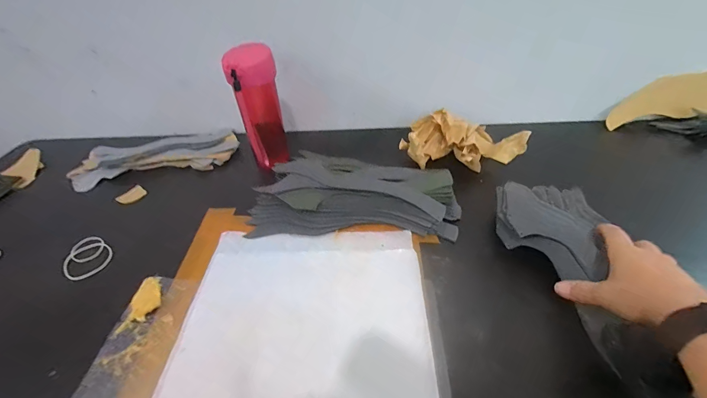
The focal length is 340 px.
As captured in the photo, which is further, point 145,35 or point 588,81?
point 145,35

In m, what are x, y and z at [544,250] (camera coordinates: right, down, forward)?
(0.221, 0.059, 0.394)

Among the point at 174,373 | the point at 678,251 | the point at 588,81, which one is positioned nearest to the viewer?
the point at 174,373

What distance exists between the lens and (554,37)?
64.1cm

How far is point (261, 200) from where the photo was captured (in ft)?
1.674

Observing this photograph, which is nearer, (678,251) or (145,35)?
(678,251)

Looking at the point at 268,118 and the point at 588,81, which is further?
the point at 588,81

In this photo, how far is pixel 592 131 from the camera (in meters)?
0.640

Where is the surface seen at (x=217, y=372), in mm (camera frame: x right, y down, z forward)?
(-133, 170, 334)

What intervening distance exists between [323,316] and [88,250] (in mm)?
359

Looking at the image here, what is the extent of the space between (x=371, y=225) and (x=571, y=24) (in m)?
0.545

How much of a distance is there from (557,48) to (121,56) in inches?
32.70

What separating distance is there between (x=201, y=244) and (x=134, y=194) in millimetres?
218

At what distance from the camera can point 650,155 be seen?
60.7 centimetres

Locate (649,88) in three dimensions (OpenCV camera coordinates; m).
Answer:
(0.518, -0.194, 0.597)

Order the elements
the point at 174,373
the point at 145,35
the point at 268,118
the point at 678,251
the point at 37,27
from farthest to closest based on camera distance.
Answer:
the point at 145,35, the point at 678,251, the point at 268,118, the point at 37,27, the point at 174,373

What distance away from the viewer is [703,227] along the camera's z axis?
1.868 ft

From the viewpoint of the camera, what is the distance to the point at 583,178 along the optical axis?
65.7 cm

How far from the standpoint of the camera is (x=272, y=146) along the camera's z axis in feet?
1.817

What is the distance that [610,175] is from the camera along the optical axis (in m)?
0.639

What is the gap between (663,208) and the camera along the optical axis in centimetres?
60.2

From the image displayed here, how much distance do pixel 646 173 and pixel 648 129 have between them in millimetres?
77

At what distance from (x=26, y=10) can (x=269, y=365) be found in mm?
417
